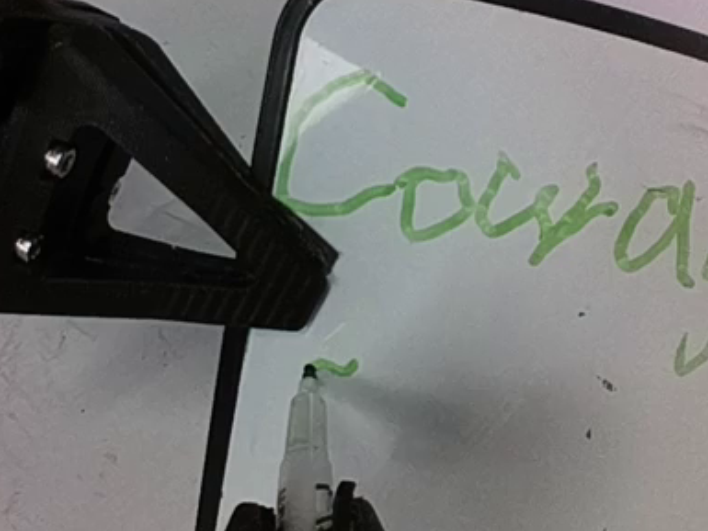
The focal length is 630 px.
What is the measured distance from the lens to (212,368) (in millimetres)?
280

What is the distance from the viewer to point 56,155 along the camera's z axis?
0.116 meters

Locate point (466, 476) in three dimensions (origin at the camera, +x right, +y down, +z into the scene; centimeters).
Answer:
(2.8, 5.3, 15.1)

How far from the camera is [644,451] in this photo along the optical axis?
14.3cm

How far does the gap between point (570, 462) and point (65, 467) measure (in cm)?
19.9

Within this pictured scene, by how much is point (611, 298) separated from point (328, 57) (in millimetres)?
82

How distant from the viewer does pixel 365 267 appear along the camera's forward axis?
0.140 m

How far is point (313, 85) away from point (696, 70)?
8.4 cm

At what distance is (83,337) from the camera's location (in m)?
0.280

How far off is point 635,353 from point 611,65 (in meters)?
0.065

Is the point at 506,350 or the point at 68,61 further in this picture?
the point at 506,350

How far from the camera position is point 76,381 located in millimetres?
264

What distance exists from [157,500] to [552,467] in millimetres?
162

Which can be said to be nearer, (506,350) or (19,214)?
(19,214)

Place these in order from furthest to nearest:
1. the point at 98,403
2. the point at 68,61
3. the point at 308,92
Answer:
1. the point at 98,403
2. the point at 308,92
3. the point at 68,61

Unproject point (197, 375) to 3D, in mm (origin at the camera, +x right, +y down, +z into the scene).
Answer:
(-70, 50, 277)

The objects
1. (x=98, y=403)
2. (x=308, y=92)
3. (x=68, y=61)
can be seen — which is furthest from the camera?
(x=98, y=403)

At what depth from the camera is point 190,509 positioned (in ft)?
0.776

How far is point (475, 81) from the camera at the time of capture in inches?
5.01

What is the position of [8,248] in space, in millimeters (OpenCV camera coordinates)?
(-74, -2, 122)

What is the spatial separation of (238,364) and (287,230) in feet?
0.125

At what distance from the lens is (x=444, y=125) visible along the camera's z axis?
0.428 ft
